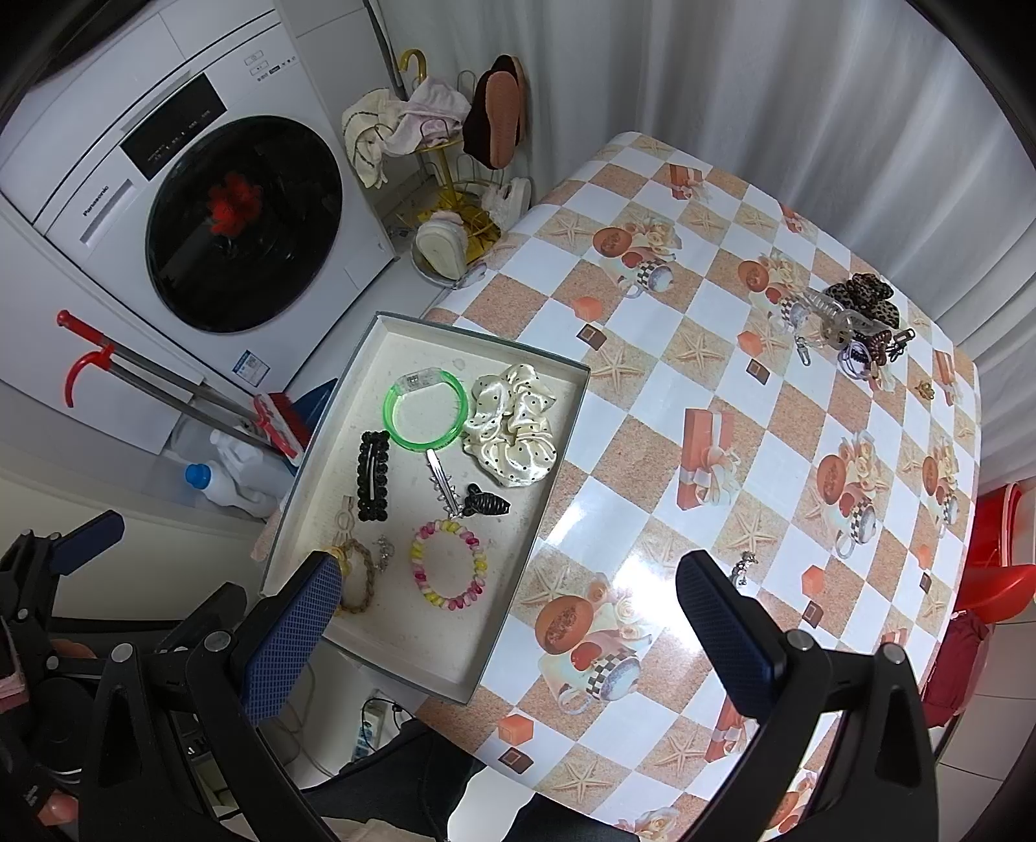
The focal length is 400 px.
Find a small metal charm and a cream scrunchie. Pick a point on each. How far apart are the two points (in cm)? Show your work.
Small metal charm: pixel (741, 567), depth ≈ 29.4 cm
Cream scrunchie: pixel (512, 425), depth ≈ 31.8 cm
Difference across the image ≈ 23.6 cm
Depth difference = 31.8 − 29.4 = 2.4 cm
Distance = √(difference across the image² + depth difference²) = √(23.6² + 2.4²) = 23.7 cm
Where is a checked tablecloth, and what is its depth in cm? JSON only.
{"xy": [745, 402], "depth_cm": 33.6}
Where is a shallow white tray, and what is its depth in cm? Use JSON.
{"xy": [551, 480], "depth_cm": 31.0}
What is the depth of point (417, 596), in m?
0.311
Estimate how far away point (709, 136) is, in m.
0.490
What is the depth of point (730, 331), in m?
0.359
